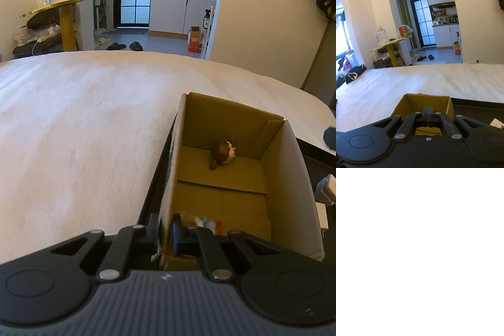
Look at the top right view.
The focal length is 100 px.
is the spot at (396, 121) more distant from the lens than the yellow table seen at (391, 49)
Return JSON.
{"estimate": false}
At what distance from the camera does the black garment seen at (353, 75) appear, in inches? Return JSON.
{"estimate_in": 38.7}
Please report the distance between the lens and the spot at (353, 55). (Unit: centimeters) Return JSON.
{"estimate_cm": 163.4}
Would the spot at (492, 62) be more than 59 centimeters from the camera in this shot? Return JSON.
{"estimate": true}
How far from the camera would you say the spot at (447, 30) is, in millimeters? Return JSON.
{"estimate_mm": 2169}
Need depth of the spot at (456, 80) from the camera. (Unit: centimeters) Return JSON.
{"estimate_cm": 47.9}
